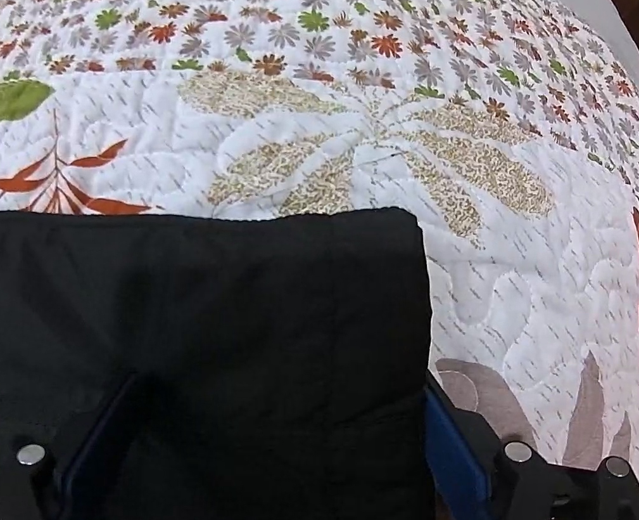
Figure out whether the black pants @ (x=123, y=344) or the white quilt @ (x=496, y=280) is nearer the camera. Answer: the black pants
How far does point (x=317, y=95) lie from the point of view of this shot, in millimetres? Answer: 168 millimetres
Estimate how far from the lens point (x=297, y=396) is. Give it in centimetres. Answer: 10.7 centimetres
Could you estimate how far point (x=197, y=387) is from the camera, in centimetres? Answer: 10.5 centimetres
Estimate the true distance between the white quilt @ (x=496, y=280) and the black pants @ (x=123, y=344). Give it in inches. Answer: 5.6 inches
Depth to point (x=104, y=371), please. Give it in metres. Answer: 0.103 metres
